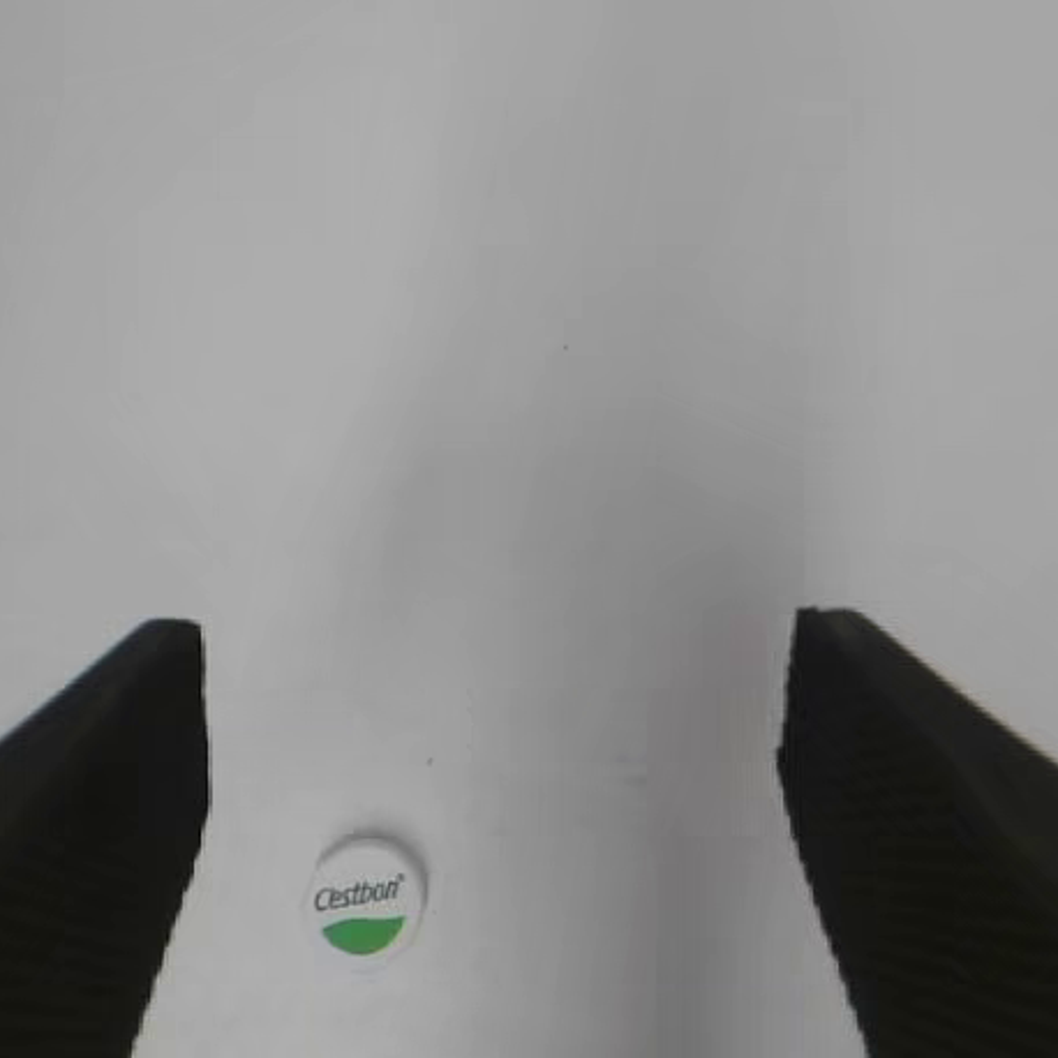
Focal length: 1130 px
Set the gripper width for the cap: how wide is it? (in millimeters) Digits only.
31
